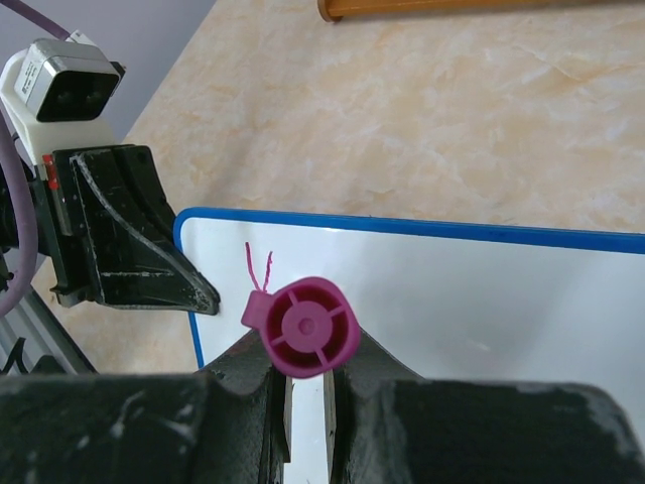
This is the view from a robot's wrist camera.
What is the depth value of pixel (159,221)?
0.254 m

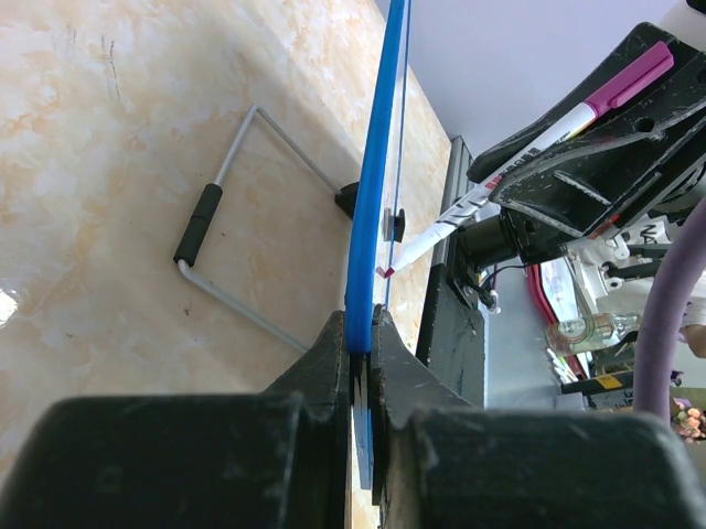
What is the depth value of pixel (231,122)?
0.285 m

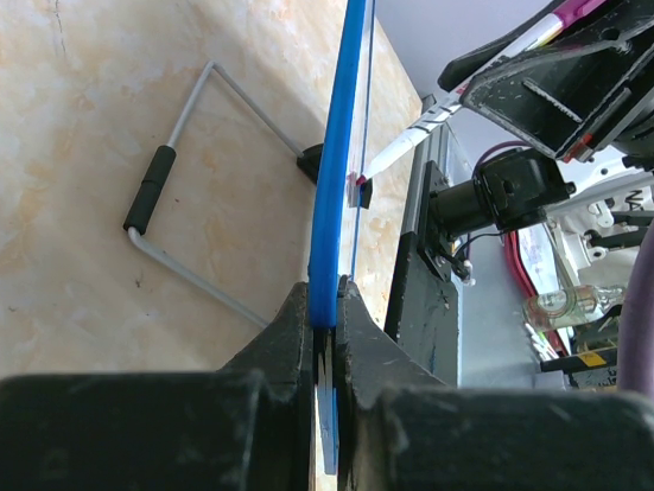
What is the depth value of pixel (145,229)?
0.221 m

